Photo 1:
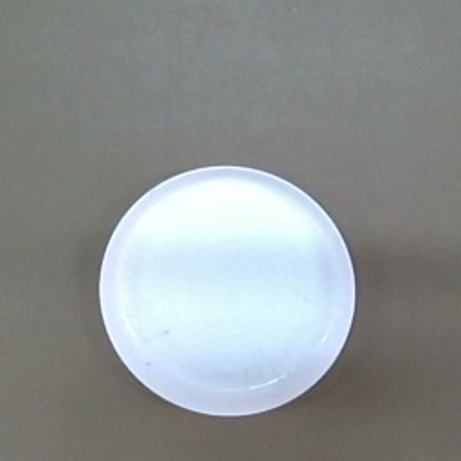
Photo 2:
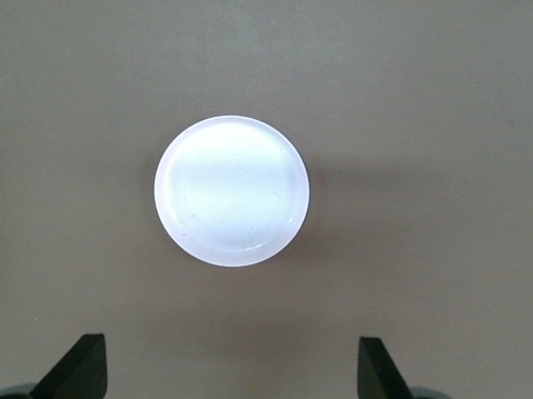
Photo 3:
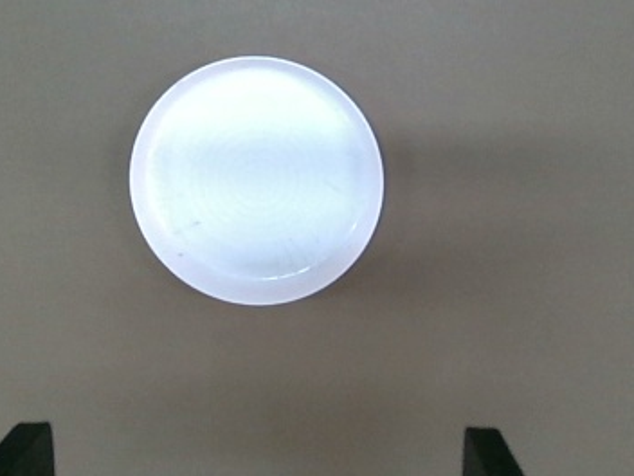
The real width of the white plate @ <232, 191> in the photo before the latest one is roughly 0.187 m.
